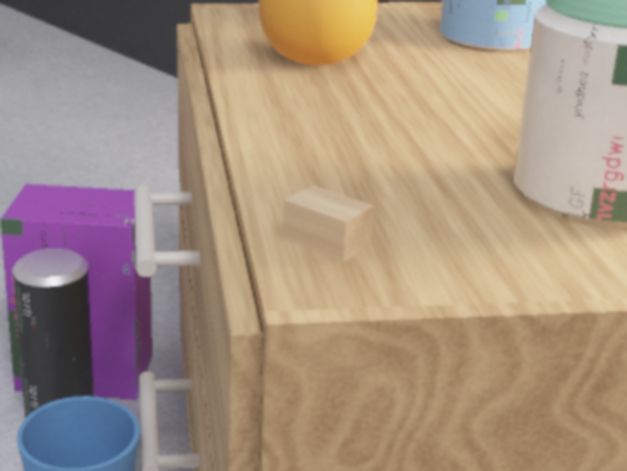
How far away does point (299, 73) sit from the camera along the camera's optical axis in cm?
65.8

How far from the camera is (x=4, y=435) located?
2.564ft

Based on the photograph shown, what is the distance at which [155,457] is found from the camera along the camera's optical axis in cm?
64.4

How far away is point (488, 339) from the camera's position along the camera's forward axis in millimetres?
404

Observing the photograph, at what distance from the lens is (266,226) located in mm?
459

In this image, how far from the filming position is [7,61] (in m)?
1.606

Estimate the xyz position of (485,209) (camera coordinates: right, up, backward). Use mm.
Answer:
(78, 12, -486)

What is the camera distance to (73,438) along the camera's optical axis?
26.85 inches

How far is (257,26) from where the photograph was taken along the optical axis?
75.4 cm

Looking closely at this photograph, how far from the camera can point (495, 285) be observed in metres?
0.421

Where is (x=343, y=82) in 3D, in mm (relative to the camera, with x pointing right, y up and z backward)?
(18, 94, -646)

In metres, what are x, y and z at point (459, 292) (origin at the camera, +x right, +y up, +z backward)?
(0.056, -0.022, -0.415)
